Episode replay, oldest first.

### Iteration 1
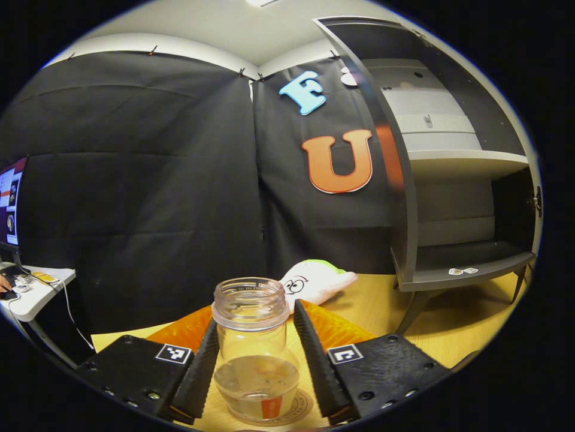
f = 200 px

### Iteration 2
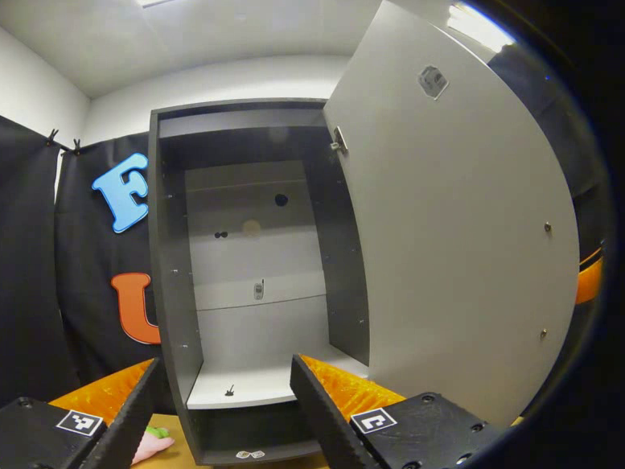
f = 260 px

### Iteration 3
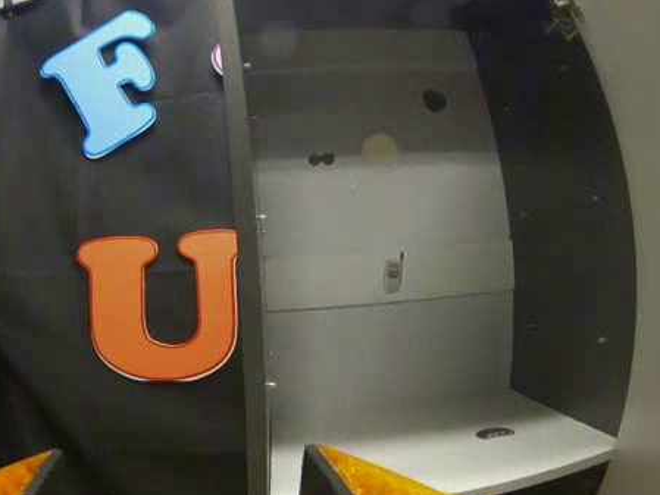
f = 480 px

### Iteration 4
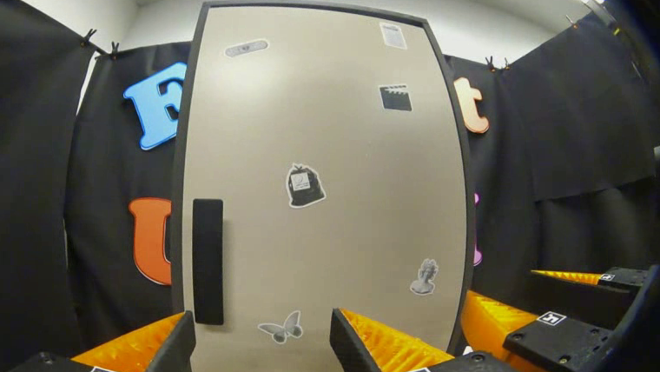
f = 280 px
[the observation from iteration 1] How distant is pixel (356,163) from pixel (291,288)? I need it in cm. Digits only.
62.7

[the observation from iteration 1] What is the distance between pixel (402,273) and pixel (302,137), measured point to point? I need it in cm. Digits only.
83.3

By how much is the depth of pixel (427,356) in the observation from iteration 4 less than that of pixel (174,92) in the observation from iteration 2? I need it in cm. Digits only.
140.9

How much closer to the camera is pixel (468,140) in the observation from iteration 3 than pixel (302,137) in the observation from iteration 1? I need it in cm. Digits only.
19.6

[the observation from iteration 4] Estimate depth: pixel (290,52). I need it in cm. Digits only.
35.4

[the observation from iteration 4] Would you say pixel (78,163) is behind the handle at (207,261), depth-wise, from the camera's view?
Yes.

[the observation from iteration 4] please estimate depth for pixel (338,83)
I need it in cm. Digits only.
35.5

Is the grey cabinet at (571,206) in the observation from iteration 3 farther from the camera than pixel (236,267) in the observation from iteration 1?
No.

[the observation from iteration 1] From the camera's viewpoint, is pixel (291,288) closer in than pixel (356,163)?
Yes.

